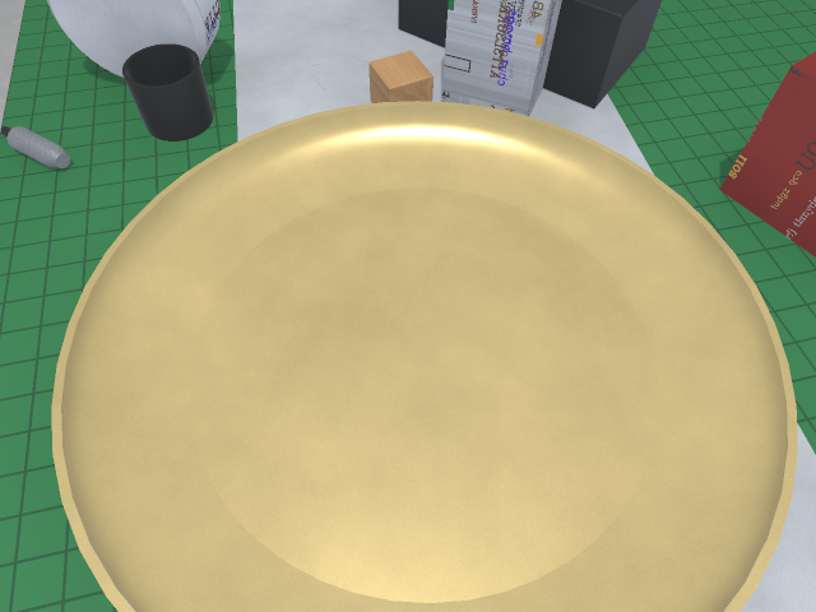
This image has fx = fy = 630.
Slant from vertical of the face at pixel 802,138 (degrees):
0°
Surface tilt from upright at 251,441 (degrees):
90°
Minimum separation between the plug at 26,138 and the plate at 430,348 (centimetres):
8 cm
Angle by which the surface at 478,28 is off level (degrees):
90°
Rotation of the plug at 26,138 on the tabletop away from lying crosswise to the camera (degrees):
31°
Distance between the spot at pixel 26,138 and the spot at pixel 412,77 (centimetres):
20 cm
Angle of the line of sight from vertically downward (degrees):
35°
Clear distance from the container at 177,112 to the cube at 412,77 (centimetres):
9 cm
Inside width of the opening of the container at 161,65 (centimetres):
3 cm
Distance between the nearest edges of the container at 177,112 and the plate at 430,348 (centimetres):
5 cm
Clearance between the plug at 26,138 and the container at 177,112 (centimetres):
4 cm
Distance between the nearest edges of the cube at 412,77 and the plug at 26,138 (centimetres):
16 cm
